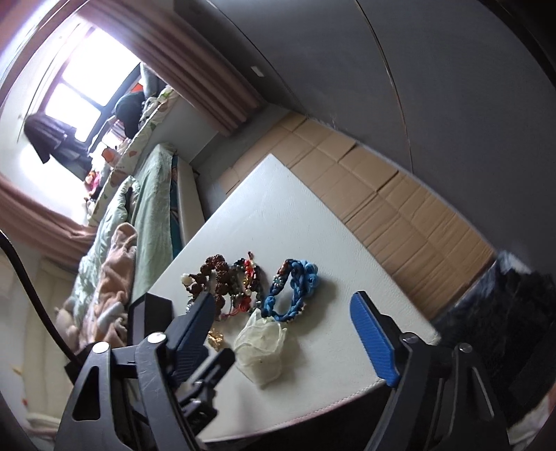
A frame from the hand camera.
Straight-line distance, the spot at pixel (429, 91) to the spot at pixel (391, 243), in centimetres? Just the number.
45.2
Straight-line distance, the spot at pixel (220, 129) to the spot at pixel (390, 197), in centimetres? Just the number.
133.2
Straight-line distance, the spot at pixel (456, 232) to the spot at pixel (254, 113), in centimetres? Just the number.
162.6
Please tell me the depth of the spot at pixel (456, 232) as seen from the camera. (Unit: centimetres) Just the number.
47.7
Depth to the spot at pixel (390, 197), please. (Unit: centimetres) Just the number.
65.6
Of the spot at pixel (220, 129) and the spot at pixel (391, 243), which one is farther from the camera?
spot at pixel (220, 129)
